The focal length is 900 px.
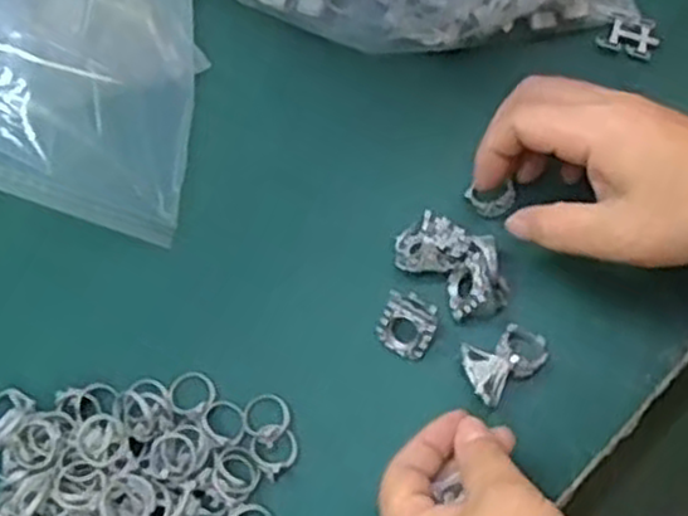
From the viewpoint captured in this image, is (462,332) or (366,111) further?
(366,111)

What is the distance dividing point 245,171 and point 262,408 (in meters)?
0.131

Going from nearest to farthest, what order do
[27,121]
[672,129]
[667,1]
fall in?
[672,129], [27,121], [667,1]

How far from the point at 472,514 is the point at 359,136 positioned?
0.747 ft

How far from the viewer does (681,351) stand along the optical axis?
42.5cm

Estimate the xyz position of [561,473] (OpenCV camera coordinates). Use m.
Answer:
(0.100, 0.099, 0.415)

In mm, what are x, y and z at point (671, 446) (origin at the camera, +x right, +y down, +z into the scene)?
(412, 237, 1135)

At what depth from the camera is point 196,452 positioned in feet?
1.354

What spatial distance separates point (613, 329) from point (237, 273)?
194mm

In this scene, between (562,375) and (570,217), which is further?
(562,375)

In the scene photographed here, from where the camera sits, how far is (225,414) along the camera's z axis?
42.5 cm

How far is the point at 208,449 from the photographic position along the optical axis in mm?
413

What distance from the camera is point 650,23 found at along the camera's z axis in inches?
18.18

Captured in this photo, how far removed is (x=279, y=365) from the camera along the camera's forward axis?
0.476 m

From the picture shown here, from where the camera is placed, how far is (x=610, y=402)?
42.0cm

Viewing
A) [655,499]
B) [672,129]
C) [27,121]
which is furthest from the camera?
[655,499]

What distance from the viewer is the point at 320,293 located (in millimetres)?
484

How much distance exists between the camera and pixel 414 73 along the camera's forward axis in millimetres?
480

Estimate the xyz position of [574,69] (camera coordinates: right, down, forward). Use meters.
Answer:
(0.120, -0.098, 0.469)

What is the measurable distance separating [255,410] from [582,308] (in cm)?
16.4

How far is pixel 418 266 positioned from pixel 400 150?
8.4 cm

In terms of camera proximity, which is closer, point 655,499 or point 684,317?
point 684,317

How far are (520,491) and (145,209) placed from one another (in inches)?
8.64
